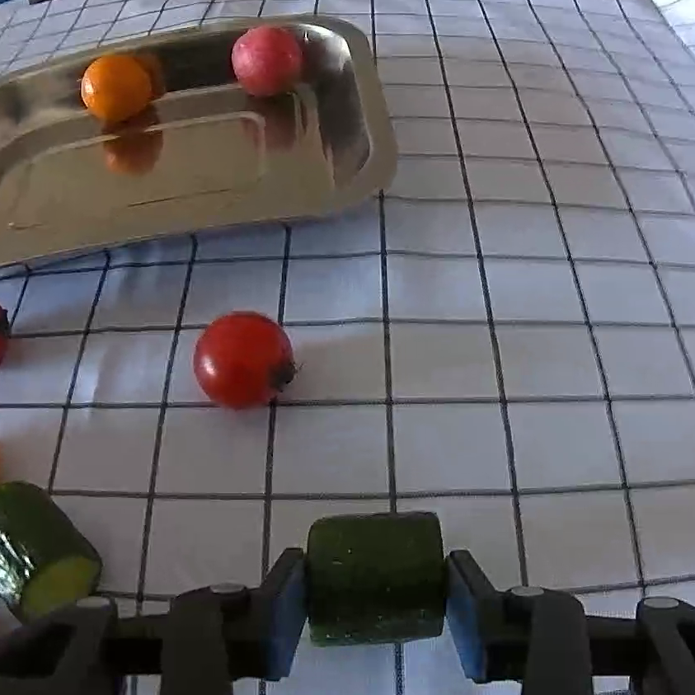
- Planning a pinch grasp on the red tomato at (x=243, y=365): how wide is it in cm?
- The true width of the red tomato at (x=243, y=365) is 3.4 cm.
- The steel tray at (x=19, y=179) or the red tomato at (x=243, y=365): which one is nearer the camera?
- Of the steel tray at (x=19, y=179) and the red tomato at (x=243, y=365), the one in front from the camera's view is the red tomato.
